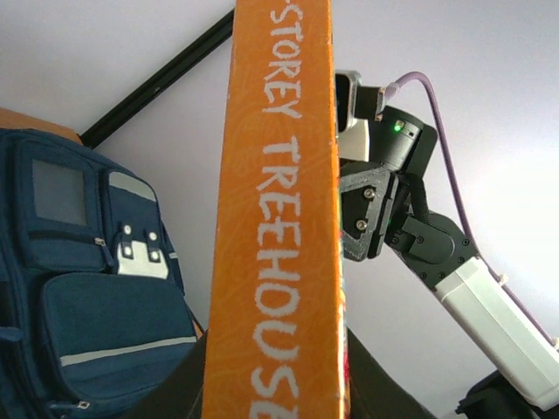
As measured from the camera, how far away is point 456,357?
2.199ft

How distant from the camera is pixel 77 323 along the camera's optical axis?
36.9 cm

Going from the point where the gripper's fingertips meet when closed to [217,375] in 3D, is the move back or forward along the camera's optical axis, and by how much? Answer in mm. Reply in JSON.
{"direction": "back", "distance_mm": 41}

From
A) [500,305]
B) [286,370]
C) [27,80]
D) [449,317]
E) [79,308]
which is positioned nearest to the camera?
[286,370]

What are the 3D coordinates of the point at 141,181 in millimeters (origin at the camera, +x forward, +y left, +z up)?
(607, 239, 54)

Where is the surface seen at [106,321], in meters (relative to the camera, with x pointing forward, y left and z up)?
(0.405, 0.203, -0.132)

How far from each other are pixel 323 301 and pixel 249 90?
0.150 feet

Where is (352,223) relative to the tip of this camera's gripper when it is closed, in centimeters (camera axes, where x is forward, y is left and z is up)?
(13.8, -5.1, 2.6)

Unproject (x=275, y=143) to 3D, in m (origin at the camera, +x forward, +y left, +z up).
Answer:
(0.067, 0.000, 0.013)

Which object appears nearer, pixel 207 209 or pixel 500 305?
pixel 500 305

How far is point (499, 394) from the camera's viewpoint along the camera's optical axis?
37.8cm

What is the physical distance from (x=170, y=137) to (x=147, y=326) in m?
0.471

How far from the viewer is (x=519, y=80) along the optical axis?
2.114 ft

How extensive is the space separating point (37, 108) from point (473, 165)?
845 millimetres

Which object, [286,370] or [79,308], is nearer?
[286,370]

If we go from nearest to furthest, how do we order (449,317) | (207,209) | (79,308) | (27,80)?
(79,308), (27,80), (449,317), (207,209)

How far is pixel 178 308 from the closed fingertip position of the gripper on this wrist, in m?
0.491

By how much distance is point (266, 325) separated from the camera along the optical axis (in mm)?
56

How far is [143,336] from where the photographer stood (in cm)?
44.4

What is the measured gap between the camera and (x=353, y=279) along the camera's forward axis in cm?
70.2

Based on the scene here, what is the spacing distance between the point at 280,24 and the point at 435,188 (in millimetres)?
679

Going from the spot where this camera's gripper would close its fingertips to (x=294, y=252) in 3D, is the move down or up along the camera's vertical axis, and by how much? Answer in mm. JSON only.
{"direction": "up", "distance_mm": 27}

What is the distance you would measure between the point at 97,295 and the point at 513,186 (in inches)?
28.72

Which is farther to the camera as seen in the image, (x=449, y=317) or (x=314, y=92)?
(x=449, y=317)

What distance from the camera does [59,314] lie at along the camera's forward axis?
0.356 m

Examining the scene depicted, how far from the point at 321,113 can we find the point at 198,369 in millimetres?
54

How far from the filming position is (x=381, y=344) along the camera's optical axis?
0.694 metres
